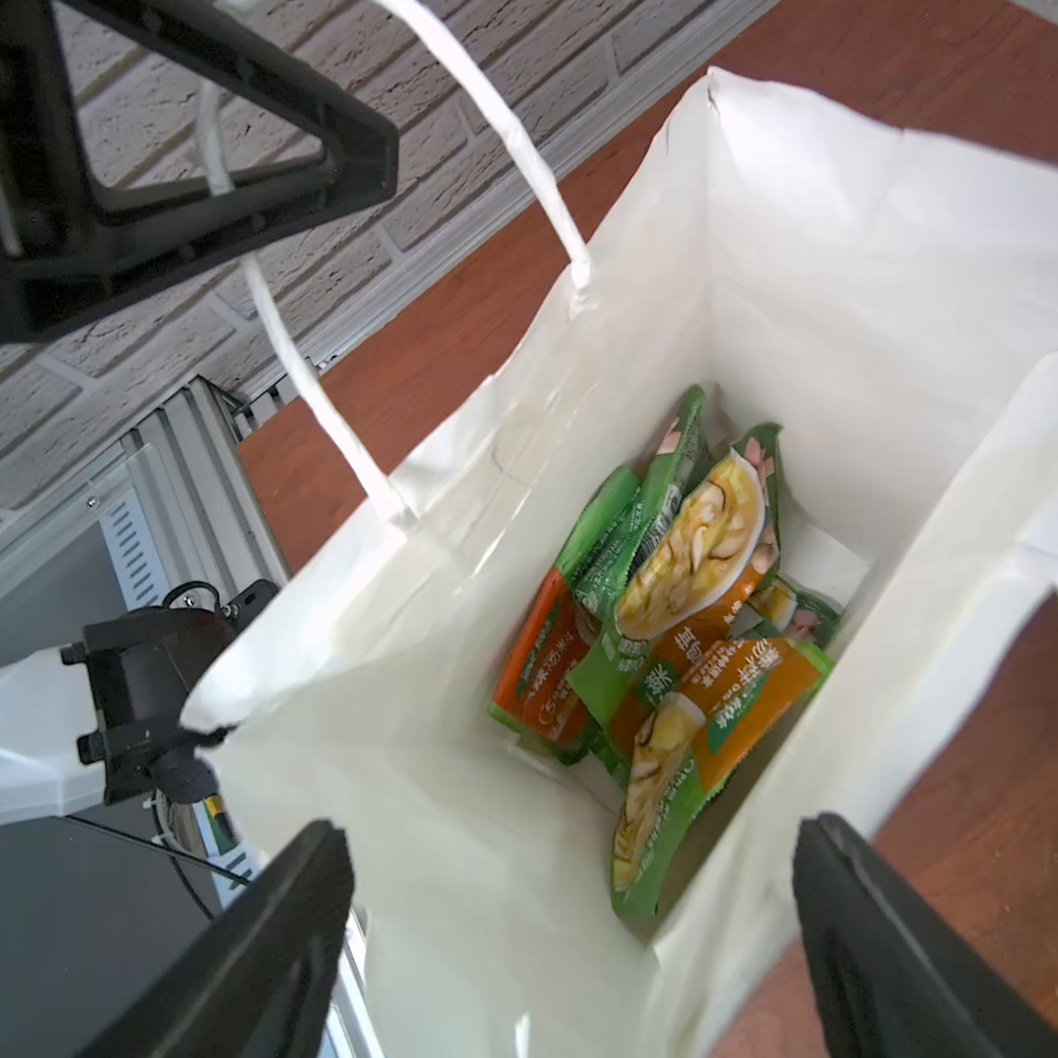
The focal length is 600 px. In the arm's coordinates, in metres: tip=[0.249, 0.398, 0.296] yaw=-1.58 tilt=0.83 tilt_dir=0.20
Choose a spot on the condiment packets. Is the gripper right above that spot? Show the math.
Condiment packets: at (675, 618)
Going straight down, the gripper lands at: (675, 792)
Offset right in the picture ~ 0.002 m
Offset up in the picture ~ 0.067 m
Picture right, in the arm's axes = (cos(yaw), sin(yaw)) = (cos(-1.58), sin(-1.58)) = (-0.009, -1.000)
Picture up, in the arm's axes = (-sin(yaw), cos(yaw)) = (1.000, -0.009)
Move = offset right * picture right + offset up * picture up = 0.002 * (-0.009, -1.000) + 0.067 * (1.000, -0.009) = (0.067, -0.003) m
Target = tip + move = (0.249, 0.398) + (0.067, -0.003) = (0.316, 0.395) m
Distance to move = sqrt(0.067**2 + (-0.003)**2) = 0.067 m
Lined up (within 0.02 m)? 0.067 >= 0.02, so no
